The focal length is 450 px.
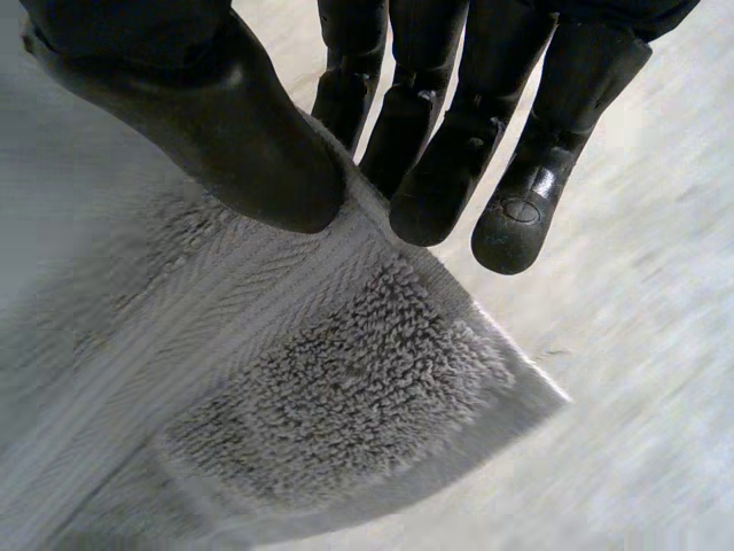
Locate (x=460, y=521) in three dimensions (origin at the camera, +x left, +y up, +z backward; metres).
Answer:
(-0.111, -0.285, -0.512)

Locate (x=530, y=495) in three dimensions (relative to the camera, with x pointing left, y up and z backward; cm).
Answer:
(-19.7, -26.3, -52.7)

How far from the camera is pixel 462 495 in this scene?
0.518 meters

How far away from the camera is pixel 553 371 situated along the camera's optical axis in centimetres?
55.6

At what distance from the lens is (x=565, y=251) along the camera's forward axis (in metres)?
0.582

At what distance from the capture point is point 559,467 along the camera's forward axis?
1.772 feet

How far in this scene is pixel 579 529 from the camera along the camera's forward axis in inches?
20.97

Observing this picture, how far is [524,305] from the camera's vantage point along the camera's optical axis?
56.6 centimetres

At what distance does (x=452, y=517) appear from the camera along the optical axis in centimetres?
51.3

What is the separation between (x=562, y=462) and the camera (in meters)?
0.542

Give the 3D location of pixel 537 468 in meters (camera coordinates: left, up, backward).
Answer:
(-0.207, -0.234, -0.533)

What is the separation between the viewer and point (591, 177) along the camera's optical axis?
0.602m
